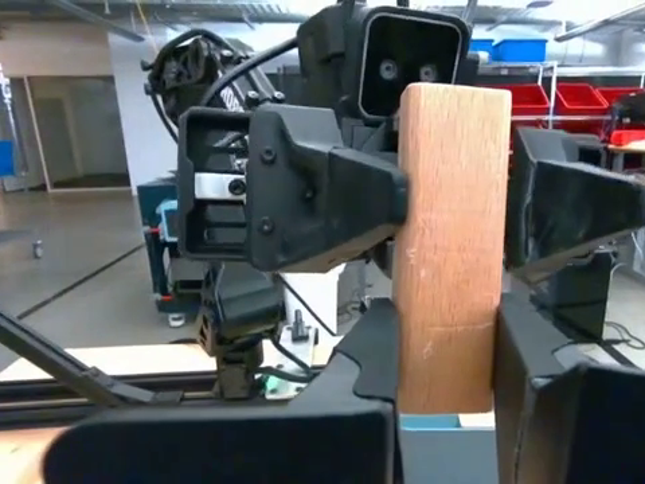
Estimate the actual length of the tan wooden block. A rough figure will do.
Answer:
73 mm
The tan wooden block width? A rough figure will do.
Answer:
24 mm
